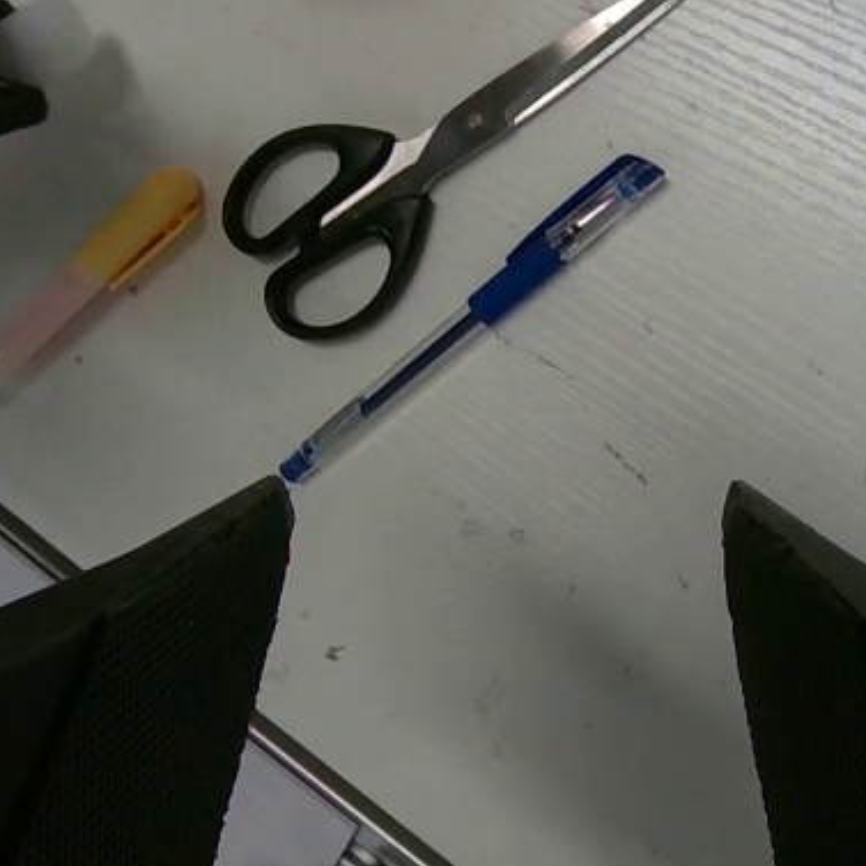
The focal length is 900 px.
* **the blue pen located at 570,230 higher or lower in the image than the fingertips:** higher
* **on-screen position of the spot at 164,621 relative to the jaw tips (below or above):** below
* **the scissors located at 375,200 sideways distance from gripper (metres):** left by 0.04
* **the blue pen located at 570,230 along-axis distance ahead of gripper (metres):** 0.11
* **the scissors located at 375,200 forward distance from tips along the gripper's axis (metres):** 0.13
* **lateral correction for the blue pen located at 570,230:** right
